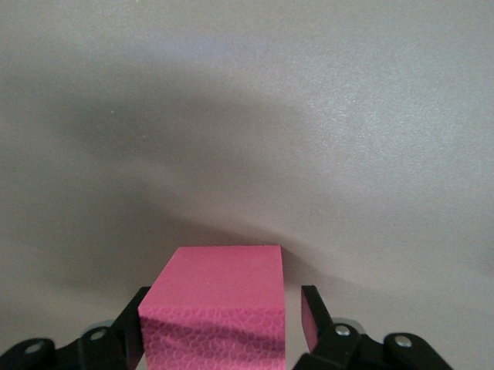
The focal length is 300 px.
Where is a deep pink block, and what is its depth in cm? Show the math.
Pixel: (211, 312)
Opposite edges: (139, 307), (284, 307)
Apparent size = 284 − 139 = 145 px
Real size ≈ 5.8 cm
Depth = focal length × real size / apparent size = 300 × 5.8 / 145 = 12.0 cm
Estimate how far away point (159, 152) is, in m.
0.16
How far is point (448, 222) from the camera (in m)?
0.17
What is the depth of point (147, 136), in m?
0.16
